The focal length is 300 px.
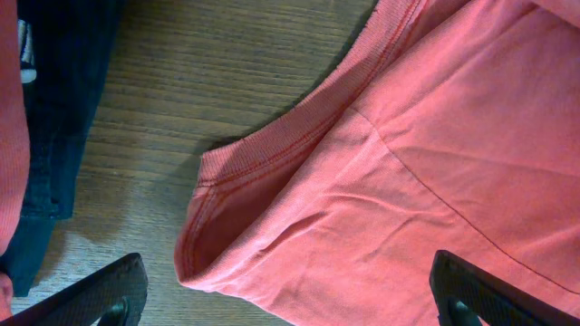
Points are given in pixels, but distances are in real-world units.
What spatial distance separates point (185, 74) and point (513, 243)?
0.216 meters

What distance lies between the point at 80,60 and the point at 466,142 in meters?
0.193

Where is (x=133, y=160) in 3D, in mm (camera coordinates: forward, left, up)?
(149, 80, 2)

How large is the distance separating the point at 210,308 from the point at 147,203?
0.071 m

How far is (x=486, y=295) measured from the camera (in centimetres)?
7.0

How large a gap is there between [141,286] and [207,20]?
0.386ft

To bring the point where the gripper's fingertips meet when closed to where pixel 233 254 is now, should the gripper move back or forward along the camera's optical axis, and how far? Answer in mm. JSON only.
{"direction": "forward", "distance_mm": 59}

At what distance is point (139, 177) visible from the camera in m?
0.151

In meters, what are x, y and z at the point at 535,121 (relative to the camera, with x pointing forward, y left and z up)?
(0.167, -0.141, 0.024)

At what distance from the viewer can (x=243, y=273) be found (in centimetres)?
16.5

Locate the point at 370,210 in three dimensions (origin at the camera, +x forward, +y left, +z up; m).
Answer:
(0.167, -0.045, -0.027)

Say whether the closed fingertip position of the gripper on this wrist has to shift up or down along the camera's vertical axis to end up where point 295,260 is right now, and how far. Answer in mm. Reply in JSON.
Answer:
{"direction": "down", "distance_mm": 22}

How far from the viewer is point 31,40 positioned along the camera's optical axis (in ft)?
0.335

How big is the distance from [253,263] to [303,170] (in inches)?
2.38

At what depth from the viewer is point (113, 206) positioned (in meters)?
0.152

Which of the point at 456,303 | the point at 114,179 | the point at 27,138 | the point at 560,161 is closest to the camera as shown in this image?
the point at 456,303

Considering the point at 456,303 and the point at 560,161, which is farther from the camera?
the point at 560,161

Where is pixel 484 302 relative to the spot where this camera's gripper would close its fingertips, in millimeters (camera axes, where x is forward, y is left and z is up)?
(-25, -48, 0)

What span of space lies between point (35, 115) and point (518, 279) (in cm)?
27.4

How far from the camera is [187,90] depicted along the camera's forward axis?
14.5 centimetres

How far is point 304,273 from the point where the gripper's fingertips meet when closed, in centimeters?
8.2

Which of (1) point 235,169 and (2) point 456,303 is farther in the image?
(1) point 235,169

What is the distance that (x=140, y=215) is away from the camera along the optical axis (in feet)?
0.509

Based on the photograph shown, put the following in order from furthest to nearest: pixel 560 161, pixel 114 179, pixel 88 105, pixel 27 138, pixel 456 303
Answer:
pixel 560 161 > pixel 114 179 > pixel 88 105 > pixel 27 138 > pixel 456 303

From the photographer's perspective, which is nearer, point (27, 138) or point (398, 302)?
point (27, 138)

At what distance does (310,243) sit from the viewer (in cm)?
16.7

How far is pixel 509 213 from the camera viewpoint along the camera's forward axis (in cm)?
17.8
